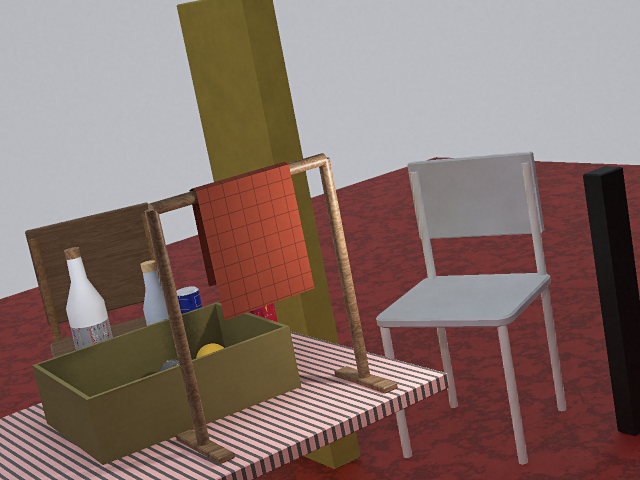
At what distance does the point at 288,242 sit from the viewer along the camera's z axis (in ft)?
6.551

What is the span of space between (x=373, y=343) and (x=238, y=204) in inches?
112.84

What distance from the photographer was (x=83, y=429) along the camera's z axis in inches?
79.72

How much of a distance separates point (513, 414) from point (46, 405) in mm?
1623

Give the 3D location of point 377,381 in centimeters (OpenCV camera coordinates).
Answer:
(10.3, 25.4, 209.2)

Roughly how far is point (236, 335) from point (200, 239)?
44.7 cm

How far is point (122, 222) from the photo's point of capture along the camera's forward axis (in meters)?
3.945

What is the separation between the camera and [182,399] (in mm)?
2047

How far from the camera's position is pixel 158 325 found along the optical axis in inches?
91.64

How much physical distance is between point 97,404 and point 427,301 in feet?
5.852

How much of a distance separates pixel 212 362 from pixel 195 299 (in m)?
0.419

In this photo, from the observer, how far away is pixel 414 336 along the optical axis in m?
4.732

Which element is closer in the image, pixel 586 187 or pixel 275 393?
pixel 275 393

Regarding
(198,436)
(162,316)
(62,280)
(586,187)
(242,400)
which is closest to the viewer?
(198,436)

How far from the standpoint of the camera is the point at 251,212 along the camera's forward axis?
6.411 feet

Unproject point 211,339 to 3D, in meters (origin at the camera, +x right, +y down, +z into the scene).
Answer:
(-0.223, 0.204, 2.392)

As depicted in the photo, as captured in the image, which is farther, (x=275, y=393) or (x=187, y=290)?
(x=187, y=290)

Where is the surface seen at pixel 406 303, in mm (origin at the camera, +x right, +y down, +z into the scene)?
(269, 197, 3621)

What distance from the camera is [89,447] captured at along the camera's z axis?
2024 mm

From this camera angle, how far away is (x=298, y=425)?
1992 mm

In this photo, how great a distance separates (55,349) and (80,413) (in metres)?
1.899

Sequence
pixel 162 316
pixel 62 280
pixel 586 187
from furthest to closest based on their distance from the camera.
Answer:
pixel 62 280, pixel 586 187, pixel 162 316
